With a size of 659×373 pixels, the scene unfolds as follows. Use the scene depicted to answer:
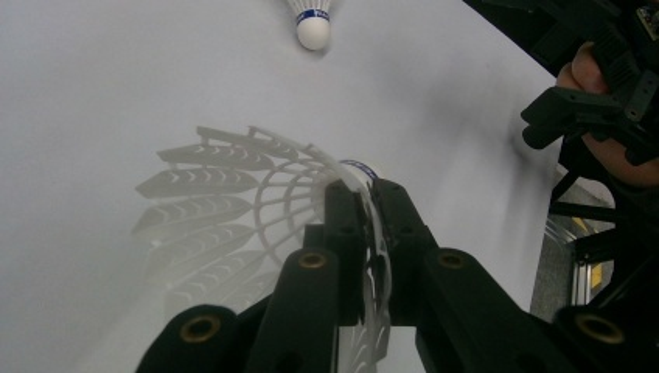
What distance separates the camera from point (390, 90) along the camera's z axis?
0.286 metres

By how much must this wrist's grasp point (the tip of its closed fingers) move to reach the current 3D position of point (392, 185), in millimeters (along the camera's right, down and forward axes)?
(12, -8, 3)

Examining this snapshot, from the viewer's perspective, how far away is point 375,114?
0.876 ft

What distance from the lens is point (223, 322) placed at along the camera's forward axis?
0.059 meters

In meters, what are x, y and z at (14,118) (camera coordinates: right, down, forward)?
(-0.158, -0.034, 0.168)

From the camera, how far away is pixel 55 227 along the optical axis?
155 millimetres

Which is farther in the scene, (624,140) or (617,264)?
(617,264)

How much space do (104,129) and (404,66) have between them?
24.2 centimetres

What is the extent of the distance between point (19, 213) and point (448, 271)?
18.5cm

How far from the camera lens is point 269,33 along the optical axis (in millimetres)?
261

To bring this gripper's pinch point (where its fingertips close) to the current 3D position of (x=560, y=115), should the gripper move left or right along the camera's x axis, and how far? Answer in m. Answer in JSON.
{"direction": "right", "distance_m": 0.108}

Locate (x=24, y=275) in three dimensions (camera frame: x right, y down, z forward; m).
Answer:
(-0.131, 0.038, 0.143)

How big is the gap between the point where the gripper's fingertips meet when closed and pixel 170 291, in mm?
108

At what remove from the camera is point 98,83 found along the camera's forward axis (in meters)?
0.192

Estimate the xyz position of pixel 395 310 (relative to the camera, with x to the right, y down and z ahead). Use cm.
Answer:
(1.6, 2.9, 8.0)

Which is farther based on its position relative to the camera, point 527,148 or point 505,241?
point 527,148

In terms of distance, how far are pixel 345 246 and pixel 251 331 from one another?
0.096ft

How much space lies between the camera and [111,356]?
14.3cm

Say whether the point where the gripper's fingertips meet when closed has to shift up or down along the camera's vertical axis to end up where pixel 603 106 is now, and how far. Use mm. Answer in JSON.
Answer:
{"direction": "up", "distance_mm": 49}

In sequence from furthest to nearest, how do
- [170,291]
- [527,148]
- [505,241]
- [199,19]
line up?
[527,148]
[505,241]
[199,19]
[170,291]

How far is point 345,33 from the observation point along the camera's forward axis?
29.7cm

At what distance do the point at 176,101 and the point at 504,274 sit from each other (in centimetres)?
25.4

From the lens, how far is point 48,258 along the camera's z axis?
0.489ft

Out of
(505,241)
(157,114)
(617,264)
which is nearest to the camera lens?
(157,114)

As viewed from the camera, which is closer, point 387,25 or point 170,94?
point 170,94

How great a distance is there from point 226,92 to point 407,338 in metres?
0.191

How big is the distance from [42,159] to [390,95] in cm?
23.5
